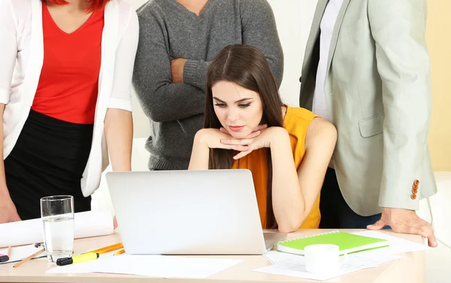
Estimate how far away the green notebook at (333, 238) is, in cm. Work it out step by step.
Edges: (277, 243), (387, 241)
Physical span across the view: about 27.0 cm
Apparent span = sqrt((387 - 277)^2 + (243 - 241)^2) = 110 px
Focal length: about 1130 px
Depth = focal length * physical span / apparent span = 1130 * 27.0 / 110 = 277.4 cm
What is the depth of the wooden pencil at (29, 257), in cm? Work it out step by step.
Edges: (13, 267), (44, 249)
Physical span across the view: about 9.0 cm
Apparent span = sqrt((44 - 13)^2 + (267 - 249)^2) = 36 px
Depth = focal length * physical span / apparent span = 1130 * 9.0 / 36 = 282.5 cm
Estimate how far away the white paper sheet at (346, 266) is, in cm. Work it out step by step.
Edges: (264, 255), (400, 257)
Physical span across the view: about 31.2 cm
Apparent span = sqrt((400 - 264)^2 + (257 - 255)^2) = 136 px
Depth = focal length * physical span / apparent span = 1130 * 31.2 / 136 = 259.2 cm
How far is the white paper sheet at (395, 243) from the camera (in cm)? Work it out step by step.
Edges: (352, 232), (429, 248)
Physical span across the view: about 19.3 cm
Apparent span = sqrt((429 - 352)^2 + (248 - 232)^2) = 79 px
Depth = focal length * physical span / apparent span = 1130 * 19.3 / 79 = 276.1 cm
